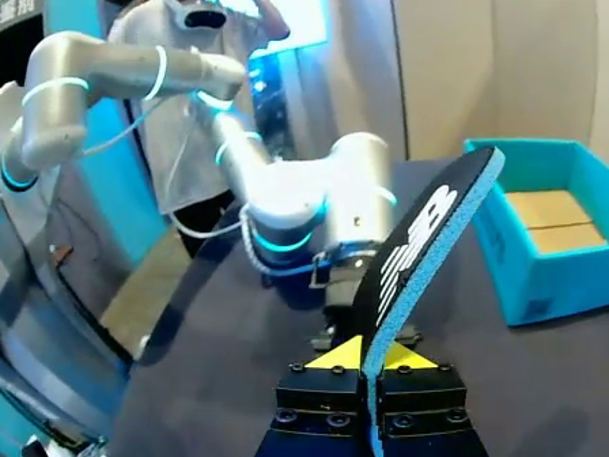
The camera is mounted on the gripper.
<question>The spot at (155, 222) and the spot at (162, 120): which is further from the camera?
Options: the spot at (155, 222) | the spot at (162, 120)</question>
<answer>the spot at (155, 222)</answer>
<question>Length of the straight line joining the spot at (495, 369) and the spot at (354, 166)?
Options: 13.2 inches | 27.8 inches</question>
<answer>13.2 inches</answer>
<question>camera to the spot at (495, 369) distance pls
Options: 10.8 inches | 7.3 inches | 15.9 inches</question>
<answer>10.8 inches</answer>
<question>How far back from the spot at (354, 166) is the spot at (558, 48) along the optical axis?
Options: 6.9 inches | 13.0 inches | 24.5 inches | 3.7 inches</question>
<answer>24.5 inches</answer>
<question>Which is further into the scene, the spot at (234, 124) or the spot at (378, 70)?
Options: the spot at (234, 124) | the spot at (378, 70)</question>
<answer>the spot at (378, 70)</answer>
<question>Estimate, in the real 3D scene, the distance from the spot at (155, 222) to the spot at (378, 70).
Options: 41.6 inches | 89.7 inches</question>
<answer>89.7 inches</answer>
